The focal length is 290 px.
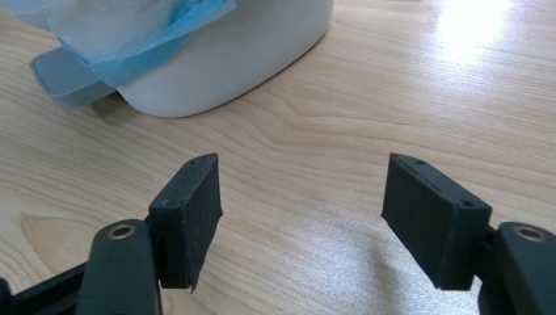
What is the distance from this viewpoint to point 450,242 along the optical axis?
67 millimetres

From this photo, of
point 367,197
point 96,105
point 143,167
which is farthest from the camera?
point 96,105

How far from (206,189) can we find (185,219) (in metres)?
0.018

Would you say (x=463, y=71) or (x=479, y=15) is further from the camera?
(x=479, y=15)

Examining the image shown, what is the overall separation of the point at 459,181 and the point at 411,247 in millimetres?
70

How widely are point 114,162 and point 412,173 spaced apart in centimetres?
15.8

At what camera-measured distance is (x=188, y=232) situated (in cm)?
6.9

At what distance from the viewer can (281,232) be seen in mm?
128

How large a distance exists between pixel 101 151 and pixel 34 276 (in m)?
0.072

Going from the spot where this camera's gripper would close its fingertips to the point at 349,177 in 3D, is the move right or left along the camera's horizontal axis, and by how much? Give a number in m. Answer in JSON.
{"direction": "right", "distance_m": 0.027}

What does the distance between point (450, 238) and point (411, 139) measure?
9.4 cm

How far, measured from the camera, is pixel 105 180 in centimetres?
15.8

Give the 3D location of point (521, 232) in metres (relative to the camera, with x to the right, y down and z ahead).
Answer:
(0.054, 0.017, 0.062)

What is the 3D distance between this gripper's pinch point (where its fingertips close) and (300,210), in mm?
28

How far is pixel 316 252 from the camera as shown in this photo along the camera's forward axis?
0.121 meters

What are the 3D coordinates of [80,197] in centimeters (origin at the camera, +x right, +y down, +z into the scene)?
(-10.6, 2.2, 15.3)

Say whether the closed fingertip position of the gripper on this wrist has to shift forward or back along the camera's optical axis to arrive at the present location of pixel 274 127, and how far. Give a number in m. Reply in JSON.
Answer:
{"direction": "forward", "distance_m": 0.056}

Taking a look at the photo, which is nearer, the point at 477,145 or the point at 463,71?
the point at 477,145

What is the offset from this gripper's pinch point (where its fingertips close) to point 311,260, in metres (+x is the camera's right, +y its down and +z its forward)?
(0.005, 0.037, 0.007)

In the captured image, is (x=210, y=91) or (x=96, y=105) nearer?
(x=210, y=91)

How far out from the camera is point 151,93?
6.25 inches

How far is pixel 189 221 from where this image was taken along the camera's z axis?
7.0 centimetres

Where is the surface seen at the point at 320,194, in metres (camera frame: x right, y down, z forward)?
(0.021, 0.018, 0.138)

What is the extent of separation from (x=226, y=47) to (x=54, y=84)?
0.105 metres

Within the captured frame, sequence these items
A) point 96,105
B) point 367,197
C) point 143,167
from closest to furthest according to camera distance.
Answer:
point 367,197, point 143,167, point 96,105

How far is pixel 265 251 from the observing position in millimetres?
124

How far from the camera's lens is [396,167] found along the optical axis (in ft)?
0.300
